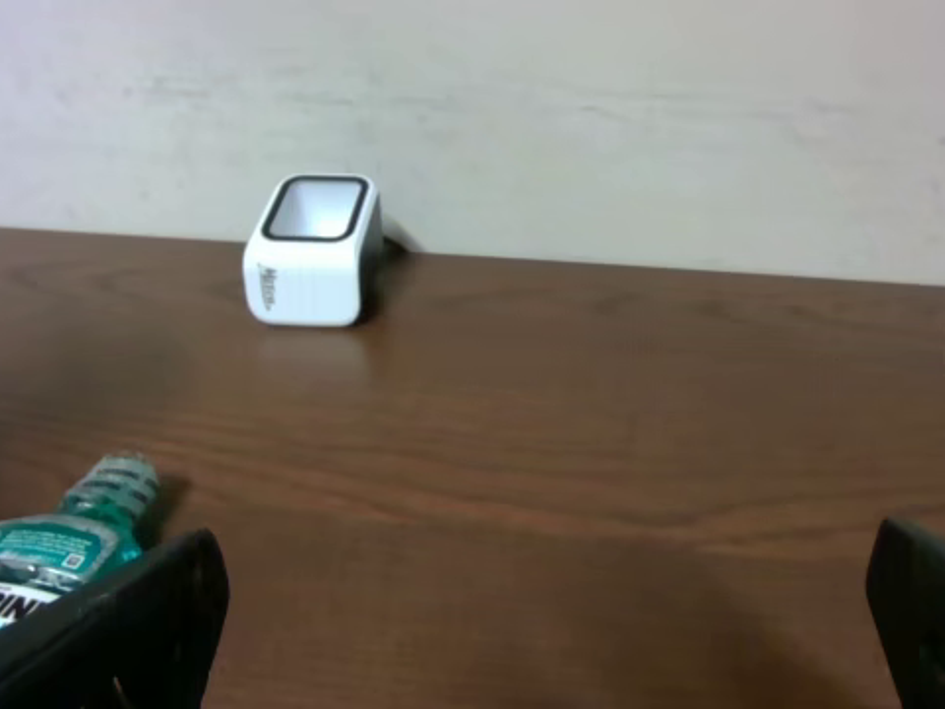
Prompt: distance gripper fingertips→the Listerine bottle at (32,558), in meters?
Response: 0.246 meters

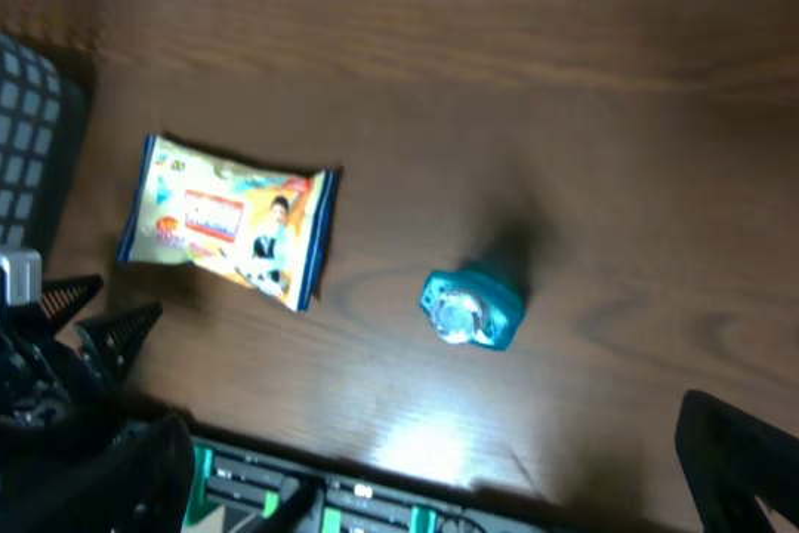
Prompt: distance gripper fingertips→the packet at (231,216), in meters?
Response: 0.410 meters

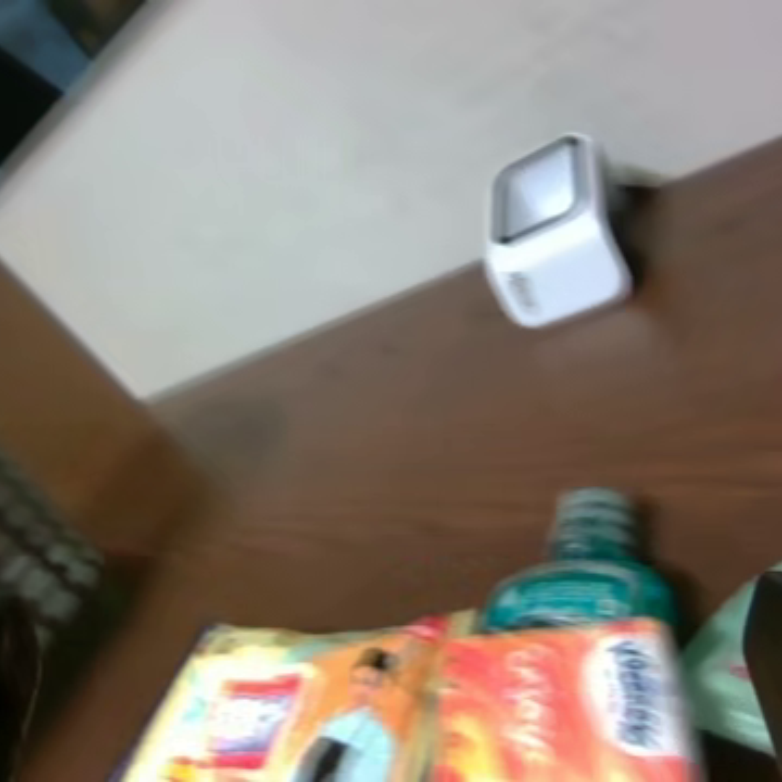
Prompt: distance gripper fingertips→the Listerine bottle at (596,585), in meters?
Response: 0.193 meters

